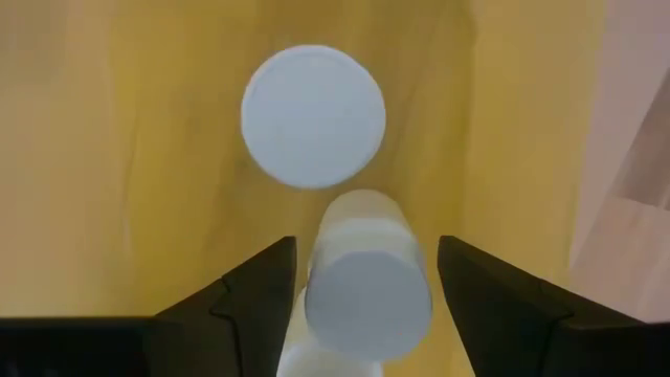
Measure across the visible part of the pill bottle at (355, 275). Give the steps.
Actual span ≈ 3.2 cm
Edge pixels: (309, 275), (425, 275)
Span in the image = 425 - 309 = 116 px
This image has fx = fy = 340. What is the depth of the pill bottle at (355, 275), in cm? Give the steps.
Distance from the camera = focal length × actual span / span in the image = 340 × 3.2 / 116 = 9.4 cm
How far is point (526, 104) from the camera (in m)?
0.149
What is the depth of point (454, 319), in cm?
9.4
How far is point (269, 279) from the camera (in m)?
0.076
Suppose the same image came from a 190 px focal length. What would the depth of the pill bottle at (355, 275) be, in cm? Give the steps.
Distance from the camera = focal length × actual span / span in the image = 190 × 3.2 / 116 = 5.2 cm
